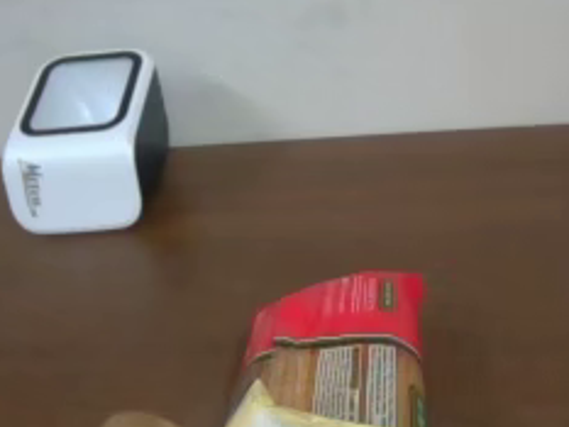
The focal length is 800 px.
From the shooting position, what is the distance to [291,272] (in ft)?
1.531

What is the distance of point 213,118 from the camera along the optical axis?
0.638 metres

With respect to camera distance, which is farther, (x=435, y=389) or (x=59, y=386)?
(x=59, y=386)

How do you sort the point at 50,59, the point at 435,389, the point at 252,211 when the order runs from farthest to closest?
the point at 50,59
the point at 252,211
the point at 435,389

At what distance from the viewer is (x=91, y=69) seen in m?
0.585

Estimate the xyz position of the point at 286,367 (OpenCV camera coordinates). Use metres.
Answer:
(0.002, 0.060, 0.313)

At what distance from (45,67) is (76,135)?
0.091 m

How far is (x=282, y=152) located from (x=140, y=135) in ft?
0.376

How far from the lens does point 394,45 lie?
578mm

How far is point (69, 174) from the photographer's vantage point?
0.538m

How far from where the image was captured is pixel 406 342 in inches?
12.57

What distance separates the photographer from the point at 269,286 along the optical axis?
18.01 inches

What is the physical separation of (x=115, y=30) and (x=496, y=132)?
0.299m

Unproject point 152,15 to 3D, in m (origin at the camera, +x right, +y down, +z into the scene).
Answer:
(-0.096, -0.147, 0.606)

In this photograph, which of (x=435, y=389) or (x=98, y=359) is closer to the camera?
(x=435, y=389)

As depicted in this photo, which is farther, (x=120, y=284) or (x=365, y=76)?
(x=365, y=76)

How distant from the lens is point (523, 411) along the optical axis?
1.105 feet

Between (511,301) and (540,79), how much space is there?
227 millimetres

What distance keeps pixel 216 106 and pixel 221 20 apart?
6.9 cm

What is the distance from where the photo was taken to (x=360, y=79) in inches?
23.53

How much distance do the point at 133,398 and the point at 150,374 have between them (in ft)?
0.060

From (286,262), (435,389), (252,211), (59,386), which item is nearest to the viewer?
(435,389)

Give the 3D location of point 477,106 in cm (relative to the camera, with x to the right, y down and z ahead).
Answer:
(14.7, -8.1, 58.8)
